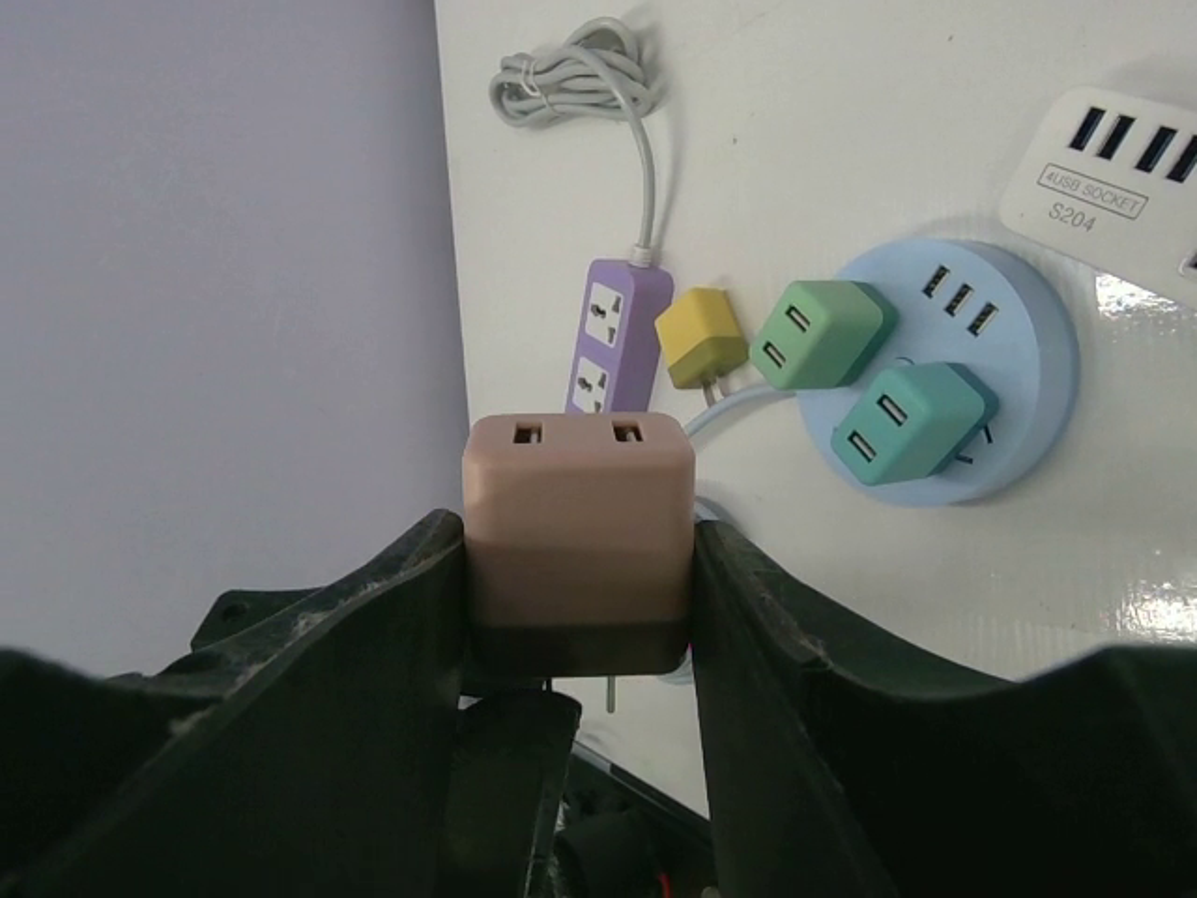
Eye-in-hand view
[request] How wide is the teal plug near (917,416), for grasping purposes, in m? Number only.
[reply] 0.055
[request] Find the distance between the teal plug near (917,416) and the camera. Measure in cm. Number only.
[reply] 24.0
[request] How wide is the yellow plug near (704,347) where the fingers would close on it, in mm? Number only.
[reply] 44
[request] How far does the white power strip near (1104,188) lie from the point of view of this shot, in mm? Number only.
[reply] 227
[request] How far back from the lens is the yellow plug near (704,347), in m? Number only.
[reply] 0.387
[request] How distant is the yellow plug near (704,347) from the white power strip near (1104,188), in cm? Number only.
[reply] 19.2
